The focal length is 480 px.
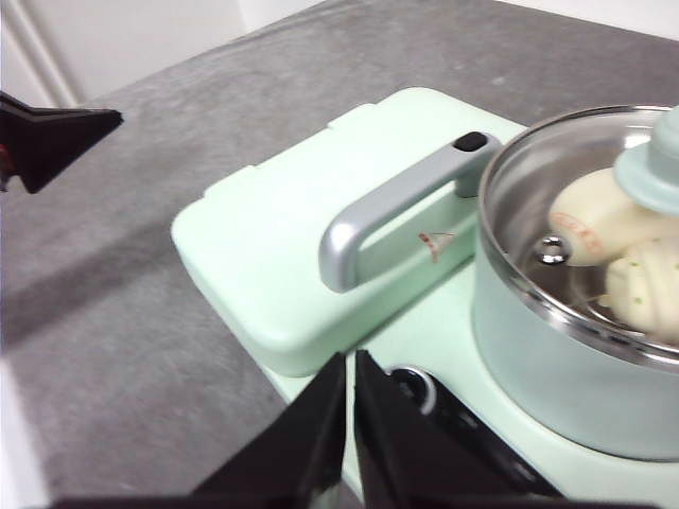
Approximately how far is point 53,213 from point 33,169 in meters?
0.236

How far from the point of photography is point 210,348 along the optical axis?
0.366 meters

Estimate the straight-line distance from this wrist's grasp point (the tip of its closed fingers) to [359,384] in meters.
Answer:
0.021

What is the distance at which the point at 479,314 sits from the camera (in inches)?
10.20

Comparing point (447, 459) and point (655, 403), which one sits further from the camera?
point (655, 403)

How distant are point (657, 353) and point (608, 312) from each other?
77 mm

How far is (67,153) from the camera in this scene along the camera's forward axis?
1.059 ft

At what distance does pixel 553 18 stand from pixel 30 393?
0.756 meters

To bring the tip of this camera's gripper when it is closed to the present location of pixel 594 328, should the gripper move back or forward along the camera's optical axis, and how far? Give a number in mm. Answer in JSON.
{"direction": "forward", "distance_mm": 54}

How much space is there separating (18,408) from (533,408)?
0.355 m

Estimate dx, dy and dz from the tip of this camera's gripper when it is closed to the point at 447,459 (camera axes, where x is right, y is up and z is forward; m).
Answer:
(0.014, -0.002, -0.049)

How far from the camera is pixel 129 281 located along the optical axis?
1.409ft

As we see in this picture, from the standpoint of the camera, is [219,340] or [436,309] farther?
[219,340]

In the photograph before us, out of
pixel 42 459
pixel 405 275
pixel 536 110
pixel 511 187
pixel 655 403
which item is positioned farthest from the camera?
pixel 536 110

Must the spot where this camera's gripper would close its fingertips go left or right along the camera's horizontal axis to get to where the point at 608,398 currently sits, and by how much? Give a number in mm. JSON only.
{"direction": "right", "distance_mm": 105}

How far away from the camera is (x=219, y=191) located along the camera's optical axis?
1.185 feet

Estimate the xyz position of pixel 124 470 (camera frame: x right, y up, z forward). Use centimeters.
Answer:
(-14.4, -14.0, 30.9)

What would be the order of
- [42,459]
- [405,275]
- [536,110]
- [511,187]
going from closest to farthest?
[511,187], [405,275], [42,459], [536,110]

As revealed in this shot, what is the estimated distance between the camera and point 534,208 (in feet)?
0.871

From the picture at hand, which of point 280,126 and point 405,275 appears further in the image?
point 280,126

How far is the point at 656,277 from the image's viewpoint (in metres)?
0.217

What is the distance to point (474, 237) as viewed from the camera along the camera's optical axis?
1.017 feet

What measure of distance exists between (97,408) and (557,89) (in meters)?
0.554

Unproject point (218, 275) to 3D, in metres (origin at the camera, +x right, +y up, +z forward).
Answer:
(-0.081, -0.014, 0.299)

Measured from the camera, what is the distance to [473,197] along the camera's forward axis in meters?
0.312

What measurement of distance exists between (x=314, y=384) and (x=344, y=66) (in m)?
0.640

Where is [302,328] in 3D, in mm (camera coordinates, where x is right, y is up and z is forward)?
(-25, -41, 261)
